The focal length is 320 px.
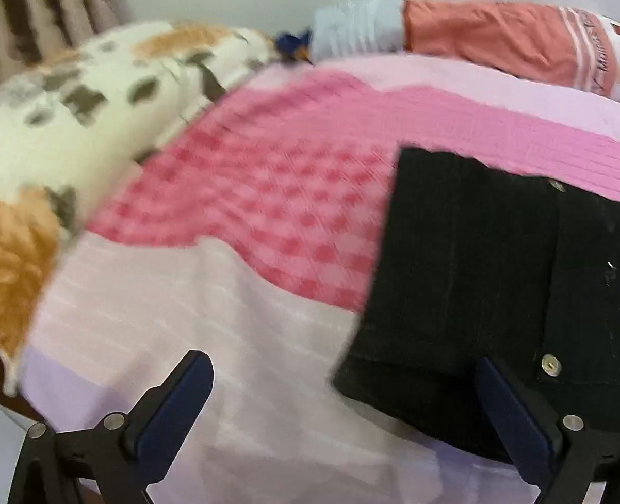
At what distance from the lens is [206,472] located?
11.9 cm

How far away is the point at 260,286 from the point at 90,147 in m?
0.28

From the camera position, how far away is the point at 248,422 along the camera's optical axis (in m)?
0.13

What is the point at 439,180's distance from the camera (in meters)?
0.16

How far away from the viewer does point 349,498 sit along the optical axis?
10.9 cm

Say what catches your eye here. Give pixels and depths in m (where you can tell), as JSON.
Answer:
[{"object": "pink bedsheet", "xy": [290, 201], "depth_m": 0.252}, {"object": "floral pillow", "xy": [58, 160]}]

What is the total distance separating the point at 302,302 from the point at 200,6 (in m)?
0.76

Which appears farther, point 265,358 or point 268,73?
point 268,73

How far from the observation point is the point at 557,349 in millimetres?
112

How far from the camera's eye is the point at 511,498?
87 millimetres

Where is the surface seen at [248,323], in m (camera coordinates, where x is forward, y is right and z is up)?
(0.167, -0.034, -0.038)

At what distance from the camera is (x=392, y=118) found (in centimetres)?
30.2

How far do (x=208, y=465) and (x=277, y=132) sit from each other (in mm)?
311

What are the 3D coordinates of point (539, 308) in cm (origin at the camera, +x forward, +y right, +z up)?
(12.2, 11.0, -2.7)

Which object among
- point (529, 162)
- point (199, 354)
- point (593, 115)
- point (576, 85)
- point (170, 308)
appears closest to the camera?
point (199, 354)

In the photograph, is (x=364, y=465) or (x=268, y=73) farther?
(x=268, y=73)

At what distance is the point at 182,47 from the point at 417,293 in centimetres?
49.2

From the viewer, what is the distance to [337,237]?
0.22 meters
